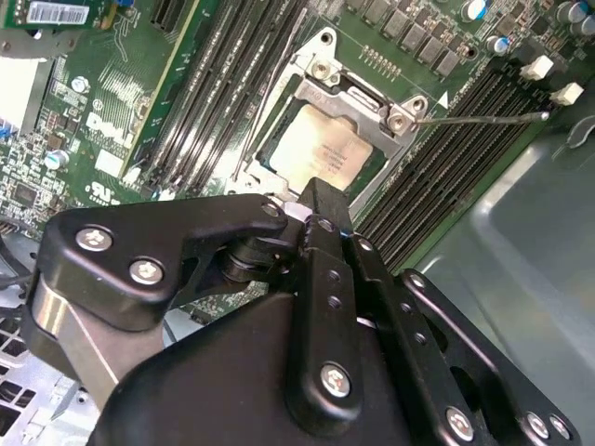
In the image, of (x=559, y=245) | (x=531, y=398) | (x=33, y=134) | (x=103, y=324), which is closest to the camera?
(x=103, y=324)

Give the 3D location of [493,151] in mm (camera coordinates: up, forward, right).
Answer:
(37, 193, 104)

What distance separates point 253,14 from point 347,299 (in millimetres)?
144

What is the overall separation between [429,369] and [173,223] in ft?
0.21

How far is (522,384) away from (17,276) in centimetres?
26.2

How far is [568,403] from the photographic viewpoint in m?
0.12

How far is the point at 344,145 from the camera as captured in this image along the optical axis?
189mm

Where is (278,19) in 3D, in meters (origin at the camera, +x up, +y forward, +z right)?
(0.094, 0.169, -0.008)

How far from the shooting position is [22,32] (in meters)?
0.12

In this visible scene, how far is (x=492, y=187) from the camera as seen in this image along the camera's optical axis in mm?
207

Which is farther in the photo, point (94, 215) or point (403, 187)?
point (403, 187)

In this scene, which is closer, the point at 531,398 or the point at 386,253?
the point at 531,398

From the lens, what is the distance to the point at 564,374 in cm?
12.6

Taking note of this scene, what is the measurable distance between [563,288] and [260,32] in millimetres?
170

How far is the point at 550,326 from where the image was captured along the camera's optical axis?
13.9 centimetres

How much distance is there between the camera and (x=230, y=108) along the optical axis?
7.38 inches

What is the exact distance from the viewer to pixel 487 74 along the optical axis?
0.575 ft

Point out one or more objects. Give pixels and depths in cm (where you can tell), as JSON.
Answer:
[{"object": "cpu", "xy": [322, 149], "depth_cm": 19.0}, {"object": "thin metal lever", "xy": [482, 117]}]
